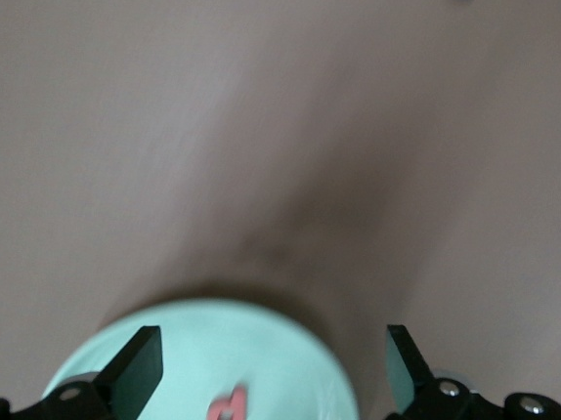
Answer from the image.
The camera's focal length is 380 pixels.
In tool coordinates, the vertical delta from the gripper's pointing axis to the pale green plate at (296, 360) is 0.055 metres down.
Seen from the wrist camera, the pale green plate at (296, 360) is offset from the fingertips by 0.009 metres to the right.
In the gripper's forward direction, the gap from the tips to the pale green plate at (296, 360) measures 0.074 metres.
